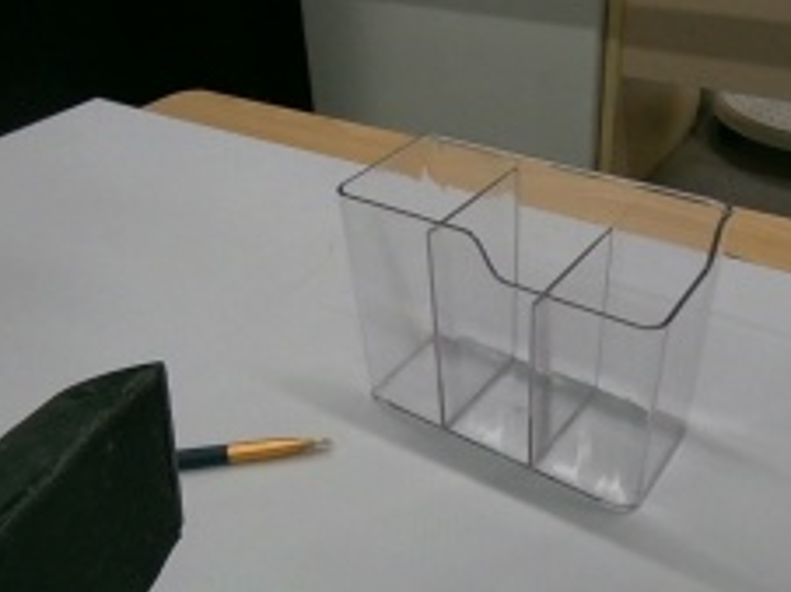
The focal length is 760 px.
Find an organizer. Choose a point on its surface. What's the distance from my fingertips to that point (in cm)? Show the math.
Where the fingertips would meet: pixel (506, 390), depth ≈ 11.2 cm
Organizer: pixel (533, 267), depth ≈ 30.6 cm
Ahead = object depth − fingertip depth = 30.6 − 11.2 = 19.4 cm
Right of the fingertips ≈ 2.6 cm
Down from the fingertips ≈ -3.8 cm
Straight-line distance = √(ahead² + right² + down²) = √(19.4² + 2.6² + (-3.8)²) = 19.9 cm
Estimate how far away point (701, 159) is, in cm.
186.1
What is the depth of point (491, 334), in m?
0.266
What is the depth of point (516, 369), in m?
0.268
